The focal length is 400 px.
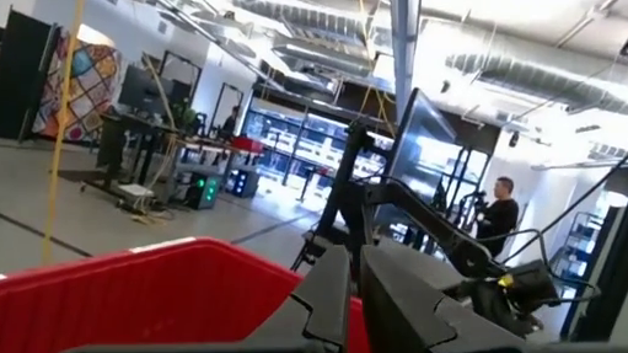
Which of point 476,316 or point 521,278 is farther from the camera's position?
point 521,278

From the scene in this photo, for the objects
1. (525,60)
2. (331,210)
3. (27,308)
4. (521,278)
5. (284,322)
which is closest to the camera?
(284,322)

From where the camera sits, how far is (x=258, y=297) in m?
0.62

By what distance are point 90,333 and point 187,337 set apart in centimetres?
19.9

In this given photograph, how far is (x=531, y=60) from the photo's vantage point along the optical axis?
3746 mm

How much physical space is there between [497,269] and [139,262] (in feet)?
1.79

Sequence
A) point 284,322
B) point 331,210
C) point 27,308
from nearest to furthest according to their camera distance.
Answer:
point 284,322, point 27,308, point 331,210

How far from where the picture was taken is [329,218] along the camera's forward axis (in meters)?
1.40

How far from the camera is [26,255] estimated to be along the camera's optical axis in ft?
8.68

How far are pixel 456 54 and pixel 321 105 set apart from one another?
7.808 feet

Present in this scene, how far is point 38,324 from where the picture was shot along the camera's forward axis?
397 mm

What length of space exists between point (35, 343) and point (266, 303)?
0.31 meters

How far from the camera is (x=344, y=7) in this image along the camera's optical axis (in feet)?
13.62

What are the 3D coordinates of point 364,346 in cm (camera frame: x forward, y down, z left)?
(53.9, 23.4, -6.9)

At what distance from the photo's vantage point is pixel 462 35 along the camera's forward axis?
3.85 meters

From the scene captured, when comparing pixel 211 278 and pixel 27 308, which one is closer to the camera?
pixel 27 308

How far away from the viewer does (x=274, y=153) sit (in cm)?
605.2

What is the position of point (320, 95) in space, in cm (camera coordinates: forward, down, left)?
(597.3, -120.1, -9.2)

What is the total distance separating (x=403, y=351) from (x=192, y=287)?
2.055 ft

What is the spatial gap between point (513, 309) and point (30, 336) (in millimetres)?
649

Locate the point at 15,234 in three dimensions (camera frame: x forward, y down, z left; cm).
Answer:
(288.0, 42.5, 218.5)

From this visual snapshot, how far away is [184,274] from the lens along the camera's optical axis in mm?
619

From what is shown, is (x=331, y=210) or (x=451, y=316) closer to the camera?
(x=451, y=316)
